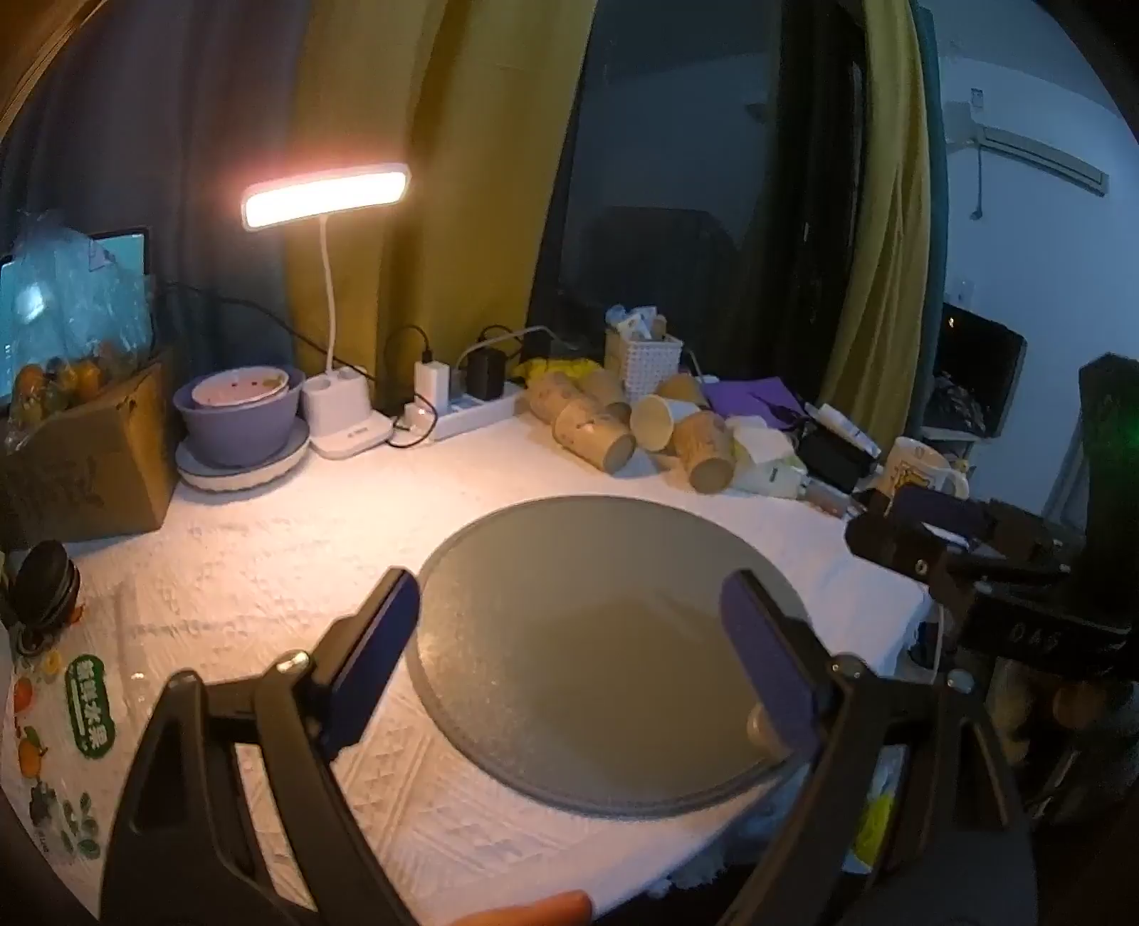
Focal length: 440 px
In the picture, would the white lattice basket at x=642, y=365 be moved right or left to get to the white cup at x=911, y=464?
right
Is the brown paper cup at x=587, y=429 too wide for gripper fingers that max out at 10 cm?
nope
Seen from the wrist camera, is moving the brown paper cup at x=587, y=429 toward the white cup at x=911, y=464 a move to the right or to the left?
right
